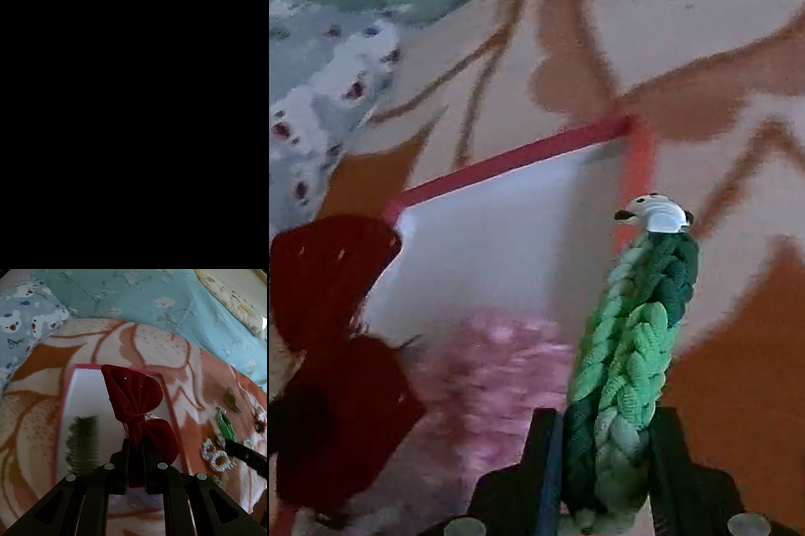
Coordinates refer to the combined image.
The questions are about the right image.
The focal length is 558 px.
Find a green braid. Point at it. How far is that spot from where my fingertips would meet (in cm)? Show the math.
Where the fingertips would meet: pixel (601, 432), depth ≈ 12.9 cm
Green braid: pixel (634, 367), depth ≈ 10.7 cm
Forward = object depth − fingertip depth = 10.7 − 12.9 = -2.2 cm
Right of the fingertips ≈ 0.6 cm
Down from the fingertips ≈ -1.9 cm
Total distance = √(forward² + right² + down²) = √((-2.2)² + 0.6² + (-1.9)²) = 3.0 cm
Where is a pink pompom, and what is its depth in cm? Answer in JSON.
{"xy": [490, 385], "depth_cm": 23.6}
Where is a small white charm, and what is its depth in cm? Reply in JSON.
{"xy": [654, 214], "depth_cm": 14.0}
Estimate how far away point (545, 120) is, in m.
0.381
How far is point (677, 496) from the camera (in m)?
0.084
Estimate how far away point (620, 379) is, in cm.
10.8
